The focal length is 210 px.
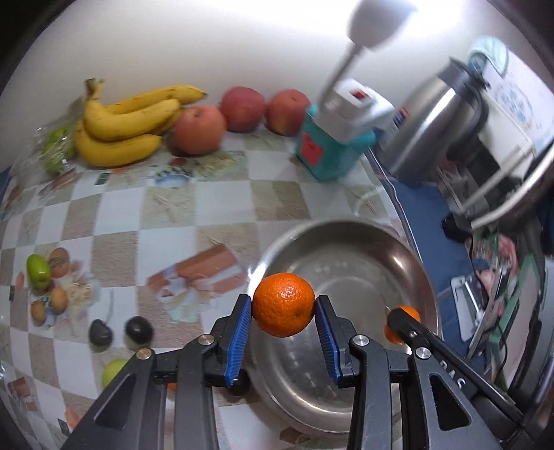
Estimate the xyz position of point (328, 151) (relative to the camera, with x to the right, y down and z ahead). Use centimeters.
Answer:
(5.9, -11.4, 24.0)

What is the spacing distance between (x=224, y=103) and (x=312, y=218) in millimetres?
218

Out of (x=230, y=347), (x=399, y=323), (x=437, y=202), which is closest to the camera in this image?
(x=230, y=347)

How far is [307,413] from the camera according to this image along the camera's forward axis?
0.14 m

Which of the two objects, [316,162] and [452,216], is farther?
[452,216]

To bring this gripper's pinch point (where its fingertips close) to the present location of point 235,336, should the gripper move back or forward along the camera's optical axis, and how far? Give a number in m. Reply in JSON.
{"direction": "back", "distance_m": 0.048}

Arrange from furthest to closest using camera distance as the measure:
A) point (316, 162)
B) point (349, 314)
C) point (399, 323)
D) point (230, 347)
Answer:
point (316, 162) → point (349, 314) → point (399, 323) → point (230, 347)

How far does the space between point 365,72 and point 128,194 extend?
465 mm

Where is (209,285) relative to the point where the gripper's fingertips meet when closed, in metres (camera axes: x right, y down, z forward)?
(-0.068, 0.005, 0.063)

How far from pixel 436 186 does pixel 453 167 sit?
0.12 m

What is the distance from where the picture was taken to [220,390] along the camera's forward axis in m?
0.15

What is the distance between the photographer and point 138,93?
236 mm

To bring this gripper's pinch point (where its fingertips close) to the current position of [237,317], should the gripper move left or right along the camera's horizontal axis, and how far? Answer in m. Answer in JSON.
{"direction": "left", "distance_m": 0.020}

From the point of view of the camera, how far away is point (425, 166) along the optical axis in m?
0.31

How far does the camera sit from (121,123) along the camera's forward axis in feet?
0.61

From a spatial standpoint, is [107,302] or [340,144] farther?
[340,144]

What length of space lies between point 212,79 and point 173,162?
0.559 feet

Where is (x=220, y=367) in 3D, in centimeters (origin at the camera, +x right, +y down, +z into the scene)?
(-2.2, 4.6, 6.7)

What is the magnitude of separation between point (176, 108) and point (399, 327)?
35.0 cm

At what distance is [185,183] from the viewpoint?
23.3 cm

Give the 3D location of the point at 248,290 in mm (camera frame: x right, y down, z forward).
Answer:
(-26, 38, 171)

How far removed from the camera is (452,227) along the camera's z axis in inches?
11.87

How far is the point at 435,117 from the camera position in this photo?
0.23 metres

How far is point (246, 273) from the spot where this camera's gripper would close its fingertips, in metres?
0.08

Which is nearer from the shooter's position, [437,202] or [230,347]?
[230,347]

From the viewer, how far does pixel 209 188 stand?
0.782ft

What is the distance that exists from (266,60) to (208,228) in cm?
30.0
